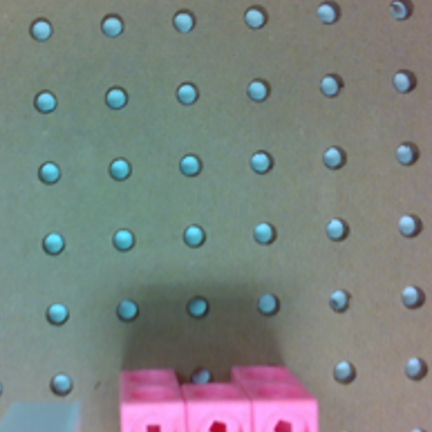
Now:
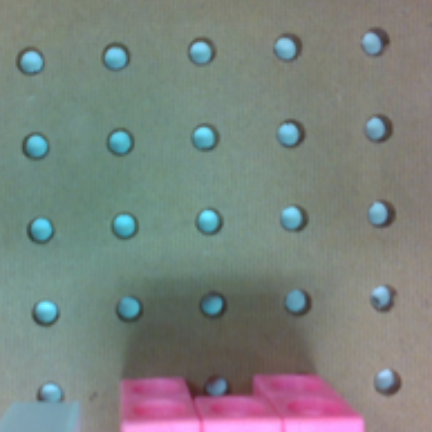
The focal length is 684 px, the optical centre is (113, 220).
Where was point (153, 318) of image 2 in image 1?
[147, 319]
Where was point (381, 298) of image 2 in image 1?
[339, 301]
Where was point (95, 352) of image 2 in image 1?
[99, 347]
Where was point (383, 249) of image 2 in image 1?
[341, 259]
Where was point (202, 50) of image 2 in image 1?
[188, 92]
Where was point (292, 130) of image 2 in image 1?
[263, 159]
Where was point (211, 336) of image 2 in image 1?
[197, 333]
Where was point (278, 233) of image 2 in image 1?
[252, 246]
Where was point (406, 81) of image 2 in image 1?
[358, 119]
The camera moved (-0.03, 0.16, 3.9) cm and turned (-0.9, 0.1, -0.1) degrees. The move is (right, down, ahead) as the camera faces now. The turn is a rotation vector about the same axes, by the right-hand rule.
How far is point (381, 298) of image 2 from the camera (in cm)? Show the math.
In image 1: (339, 301)
Lens distortion: small
With the camera's turn undone = (339, 301) rotated by (0.9, -0.1, 0.1) degrees = (337, 290)
Disparity in x = 337 - 381 = -44 px
Pixels from centre = 337 - 113 = 224 px
Depth = (focal length * move right - pixels from centre * move ahead) / disparity = (684 * (-0.03) - 224 * 3.9) / (-44) = (-20.52 - 873.6) / (-44) = -894.12 / (-44) = 20.3 cm
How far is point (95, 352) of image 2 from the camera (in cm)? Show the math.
In image 1: (99, 347)
Lens distortion: small
With the camera's turn undone = (99, 347) rotated by (0.9, -0.1, 0.1) degrees = (98, 336)
Disparity in y = 336 - 352 = -16 px
Pixels from centre = 336 - 220 = 116 px
Depth = (focal length * move down - pixels from centre * move ahead) / disparity = (684 * 0.16 - 116 * 3.9) / (-16) = (109.44 - 452.4) / (-16) = -342.96 / (-16) = 21.4 cm
